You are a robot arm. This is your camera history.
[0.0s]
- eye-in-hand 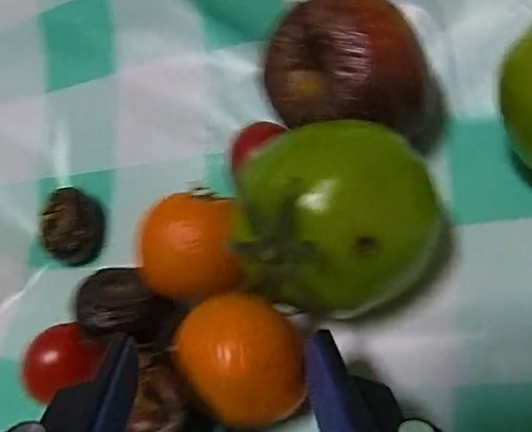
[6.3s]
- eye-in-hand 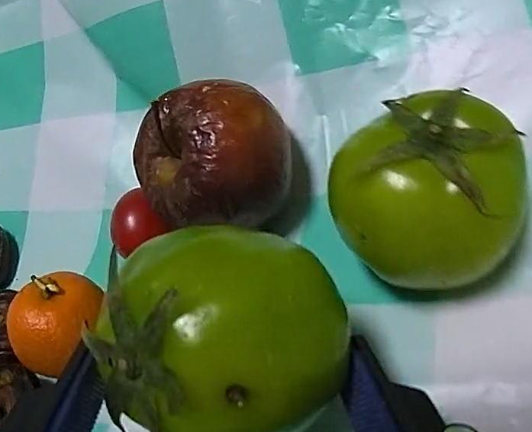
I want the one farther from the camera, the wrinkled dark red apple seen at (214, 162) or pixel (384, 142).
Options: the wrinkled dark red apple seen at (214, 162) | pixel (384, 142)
the wrinkled dark red apple seen at (214, 162)

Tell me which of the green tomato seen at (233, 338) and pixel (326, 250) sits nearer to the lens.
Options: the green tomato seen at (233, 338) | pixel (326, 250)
the green tomato seen at (233, 338)

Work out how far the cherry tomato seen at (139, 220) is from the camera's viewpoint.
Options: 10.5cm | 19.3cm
19.3cm

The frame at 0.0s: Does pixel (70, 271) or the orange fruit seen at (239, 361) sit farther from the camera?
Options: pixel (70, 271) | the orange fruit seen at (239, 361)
pixel (70, 271)

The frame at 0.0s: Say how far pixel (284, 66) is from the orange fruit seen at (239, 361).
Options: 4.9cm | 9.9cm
9.9cm

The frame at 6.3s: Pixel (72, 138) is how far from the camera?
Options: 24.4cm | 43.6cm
24.4cm

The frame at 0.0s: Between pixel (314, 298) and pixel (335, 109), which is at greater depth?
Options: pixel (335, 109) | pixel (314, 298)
pixel (335, 109)

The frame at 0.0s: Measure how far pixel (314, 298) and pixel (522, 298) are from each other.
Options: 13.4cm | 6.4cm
6.4cm

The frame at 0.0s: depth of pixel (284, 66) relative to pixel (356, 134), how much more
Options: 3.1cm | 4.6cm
3.1cm

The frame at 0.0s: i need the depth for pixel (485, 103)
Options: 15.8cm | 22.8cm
15.8cm

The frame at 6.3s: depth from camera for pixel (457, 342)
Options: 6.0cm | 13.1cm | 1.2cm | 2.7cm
13.1cm

